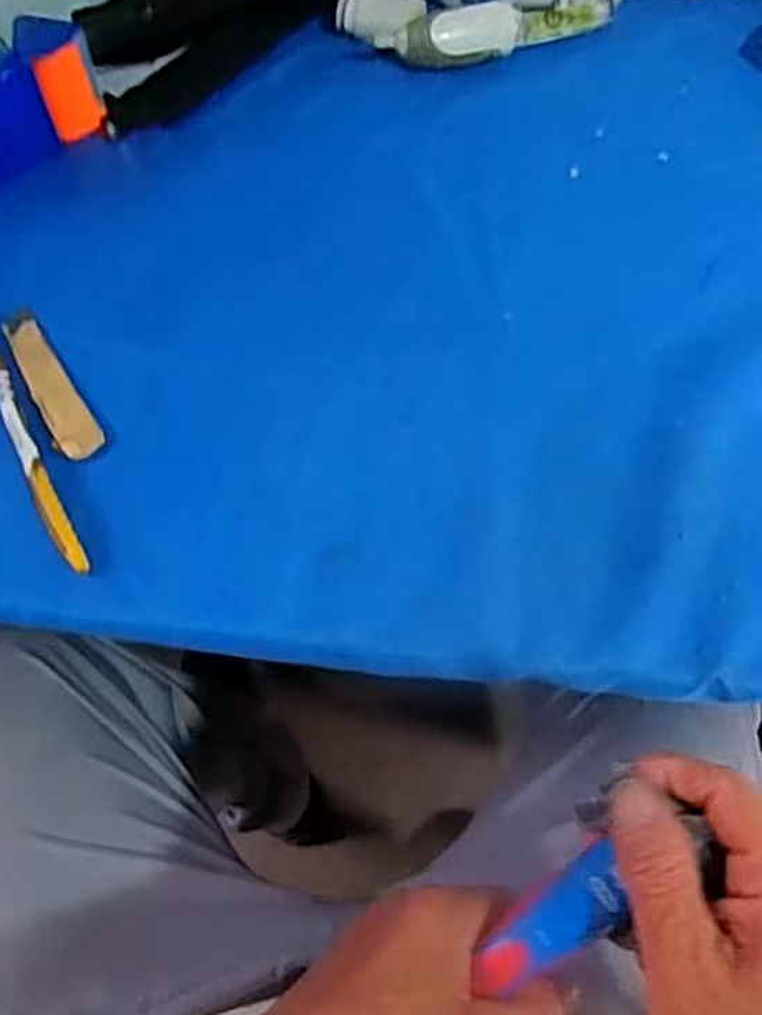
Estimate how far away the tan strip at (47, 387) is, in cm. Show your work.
Opposite edges: (16, 315), (89, 459)
Real size ≈ 8.9 cm
Size in the image = √((89 - 16)² + (459 - 315)²) = 161 px
Focal length ≈ 870 px
Distance from the camera = focal length × real size / size in the image = 870 × 8.9 / 161 = 48.1 cm
